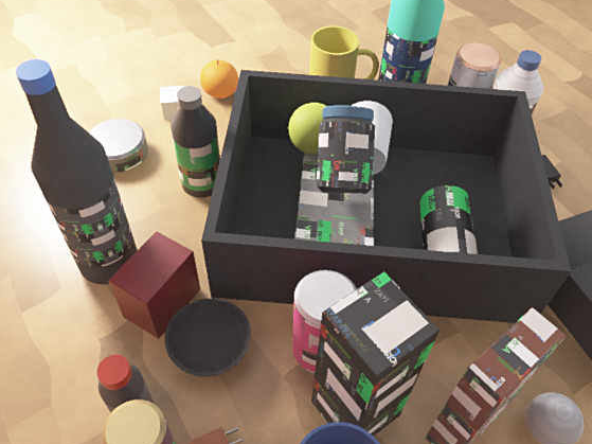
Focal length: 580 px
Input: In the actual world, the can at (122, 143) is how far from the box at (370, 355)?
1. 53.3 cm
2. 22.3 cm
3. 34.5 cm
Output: 1
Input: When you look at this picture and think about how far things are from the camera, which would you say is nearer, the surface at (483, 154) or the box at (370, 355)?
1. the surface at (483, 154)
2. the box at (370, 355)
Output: 2
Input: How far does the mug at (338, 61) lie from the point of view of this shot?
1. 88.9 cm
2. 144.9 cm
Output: 1
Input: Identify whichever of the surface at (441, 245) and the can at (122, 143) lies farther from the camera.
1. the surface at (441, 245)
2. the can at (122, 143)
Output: 2
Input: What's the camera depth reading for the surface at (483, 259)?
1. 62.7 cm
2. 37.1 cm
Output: 1
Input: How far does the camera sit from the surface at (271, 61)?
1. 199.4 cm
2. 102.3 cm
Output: 2
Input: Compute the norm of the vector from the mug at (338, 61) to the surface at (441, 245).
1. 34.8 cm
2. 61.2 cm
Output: 1
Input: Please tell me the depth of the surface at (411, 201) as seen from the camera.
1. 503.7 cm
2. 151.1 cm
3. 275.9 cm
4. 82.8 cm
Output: 4
